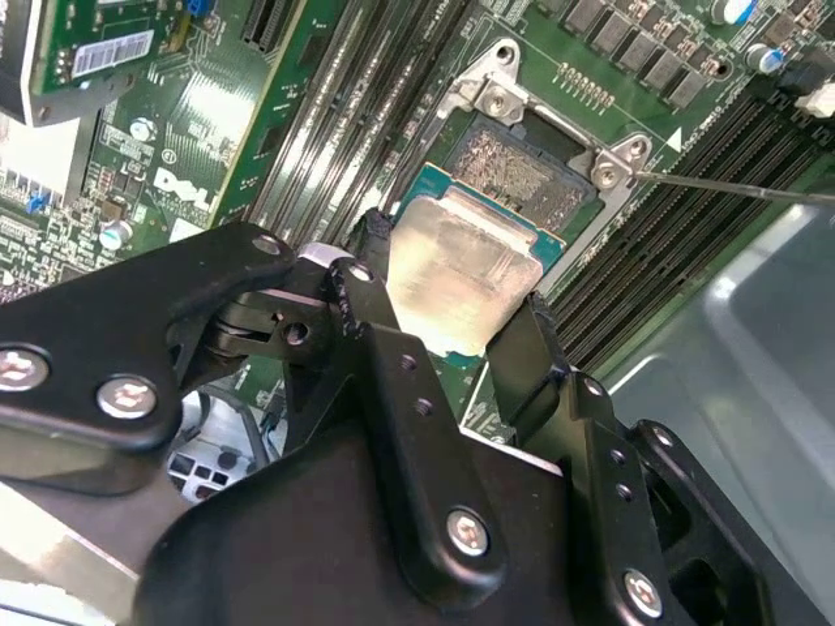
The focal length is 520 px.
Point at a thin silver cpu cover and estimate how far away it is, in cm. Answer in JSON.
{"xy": [465, 268], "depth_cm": 14.1}
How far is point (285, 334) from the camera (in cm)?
10.5
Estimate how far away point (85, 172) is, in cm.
18.5
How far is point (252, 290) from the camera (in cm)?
9.7
